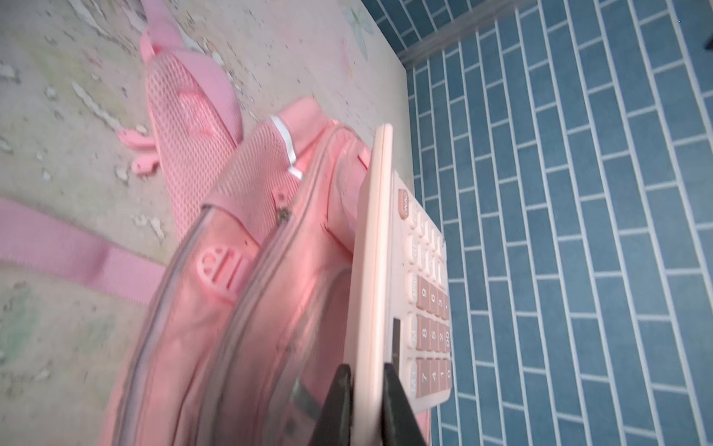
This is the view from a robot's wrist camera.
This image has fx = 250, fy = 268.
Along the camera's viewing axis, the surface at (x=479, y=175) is 0.558 metres out.
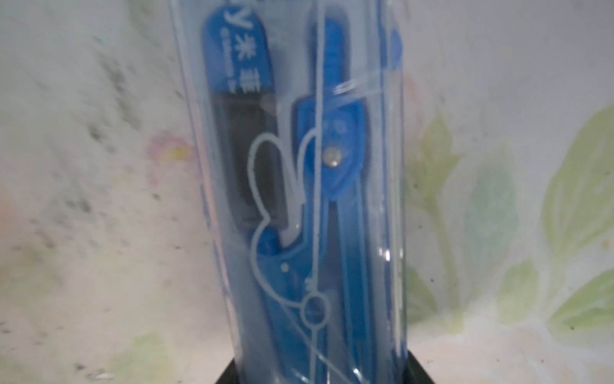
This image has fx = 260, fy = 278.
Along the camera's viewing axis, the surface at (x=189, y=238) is 0.105 metres out.
